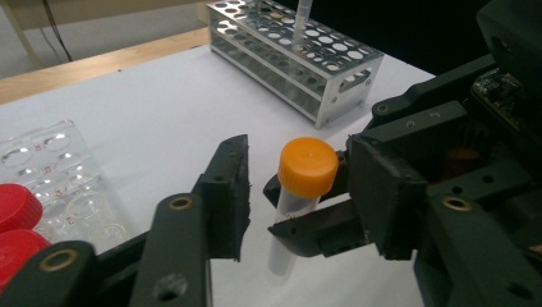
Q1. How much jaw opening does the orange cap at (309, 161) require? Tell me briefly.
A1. Close to 2 centimeters.

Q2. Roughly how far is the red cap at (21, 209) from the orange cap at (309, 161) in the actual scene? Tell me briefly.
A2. Looks like 11 centimeters.

